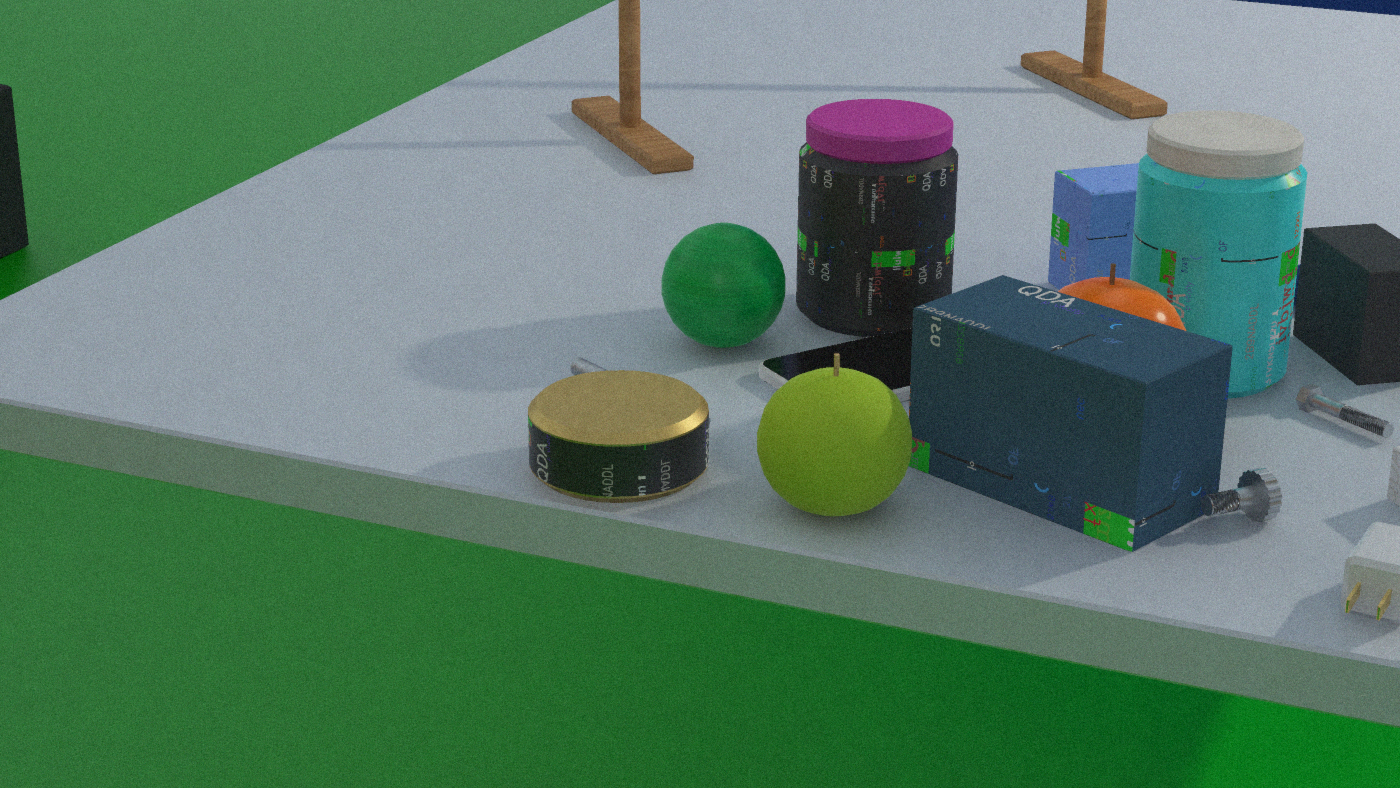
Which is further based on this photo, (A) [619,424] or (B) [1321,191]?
(B) [1321,191]

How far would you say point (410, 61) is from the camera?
13.977 ft

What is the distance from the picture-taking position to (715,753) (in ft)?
6.700

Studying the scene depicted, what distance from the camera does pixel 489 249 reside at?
1.412m

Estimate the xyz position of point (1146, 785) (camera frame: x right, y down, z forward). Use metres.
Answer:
(0.380, 0.333, 1.997)

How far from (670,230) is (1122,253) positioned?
28.8cm

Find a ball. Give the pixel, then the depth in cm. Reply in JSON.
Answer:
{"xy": [723, 285], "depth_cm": 122.2}

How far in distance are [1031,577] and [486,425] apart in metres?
0.298

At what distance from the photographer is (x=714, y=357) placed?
4.099ft

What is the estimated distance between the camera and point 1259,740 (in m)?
2.066

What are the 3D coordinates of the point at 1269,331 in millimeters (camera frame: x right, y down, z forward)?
(288, -32, 1186)

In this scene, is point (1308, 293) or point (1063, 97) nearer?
point (1308, 293)

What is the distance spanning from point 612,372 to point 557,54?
0.764 m

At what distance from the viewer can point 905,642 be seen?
87.81 inches

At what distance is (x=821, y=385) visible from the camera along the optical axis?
1045mm

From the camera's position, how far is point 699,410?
43.06 inches

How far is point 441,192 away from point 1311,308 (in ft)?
1.851

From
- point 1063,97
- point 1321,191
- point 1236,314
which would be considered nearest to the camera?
point 1236,314
